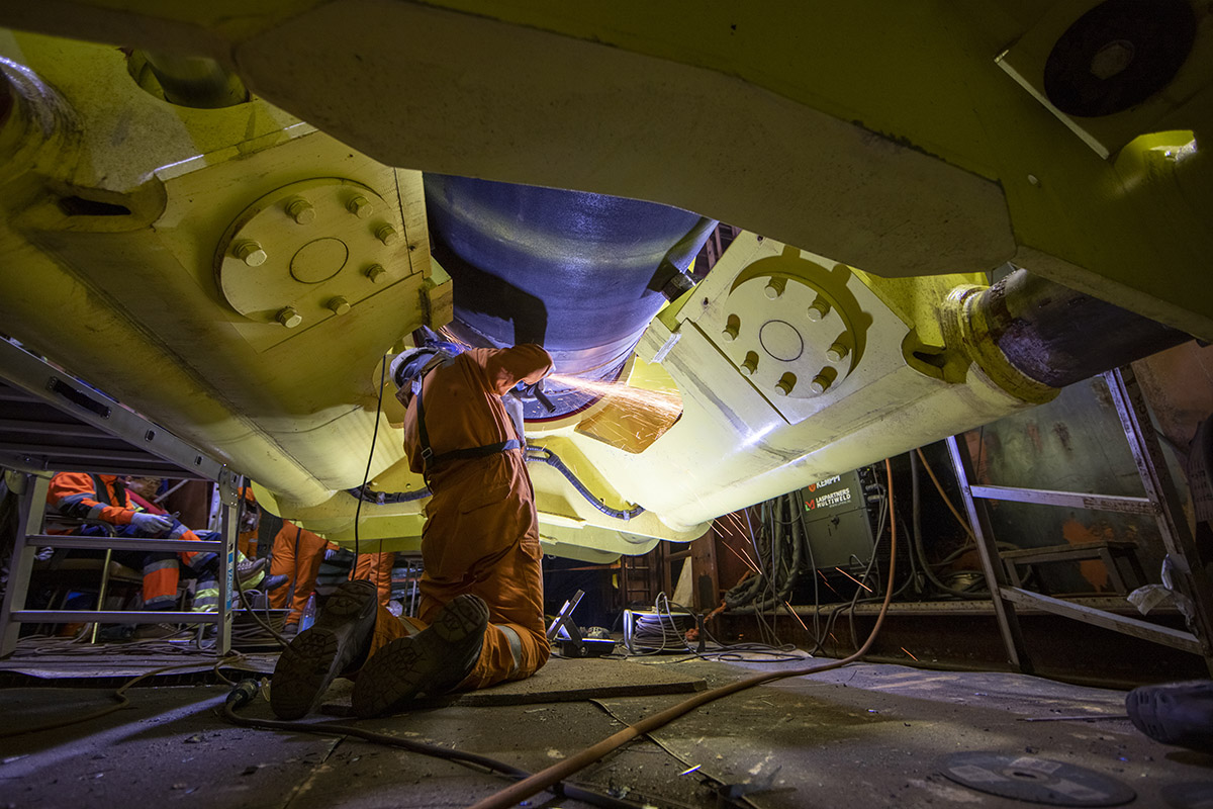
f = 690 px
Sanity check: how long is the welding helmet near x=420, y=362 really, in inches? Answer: 10.3
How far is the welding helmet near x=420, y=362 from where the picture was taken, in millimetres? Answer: 2548
